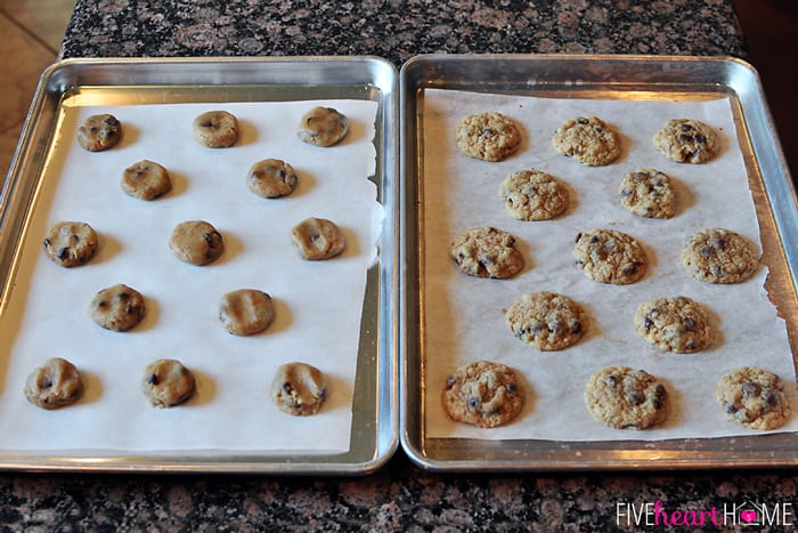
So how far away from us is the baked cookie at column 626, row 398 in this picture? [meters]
0.837 m
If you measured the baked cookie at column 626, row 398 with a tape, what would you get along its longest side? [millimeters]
66 mm
